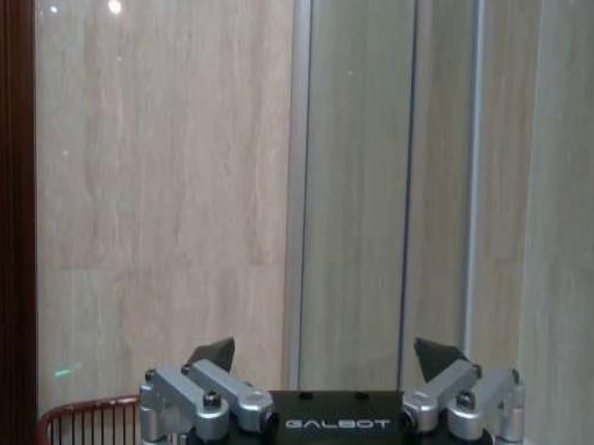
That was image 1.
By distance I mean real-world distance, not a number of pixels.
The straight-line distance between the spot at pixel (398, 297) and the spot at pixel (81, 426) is 66 cm.
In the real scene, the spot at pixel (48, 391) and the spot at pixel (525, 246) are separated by 134 cm, point to point.
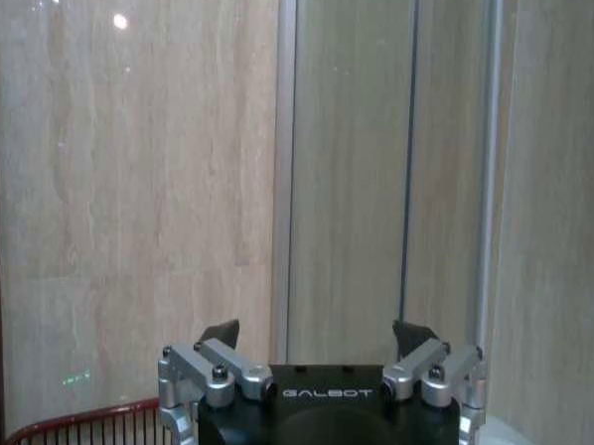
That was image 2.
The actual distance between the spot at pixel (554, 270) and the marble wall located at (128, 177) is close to 117 cm.
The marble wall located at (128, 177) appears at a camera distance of 64 cm.
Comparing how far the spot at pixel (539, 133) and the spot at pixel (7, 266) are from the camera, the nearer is the spot at pixel (7, 266).
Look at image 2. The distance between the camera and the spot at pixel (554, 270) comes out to 98 cm.
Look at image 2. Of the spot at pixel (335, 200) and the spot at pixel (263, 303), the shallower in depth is the spot at pixel (335, 200).
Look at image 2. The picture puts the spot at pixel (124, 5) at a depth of 61 cm.
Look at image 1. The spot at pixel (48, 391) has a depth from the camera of 75 cm.
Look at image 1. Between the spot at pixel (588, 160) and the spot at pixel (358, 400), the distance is 125 cm.
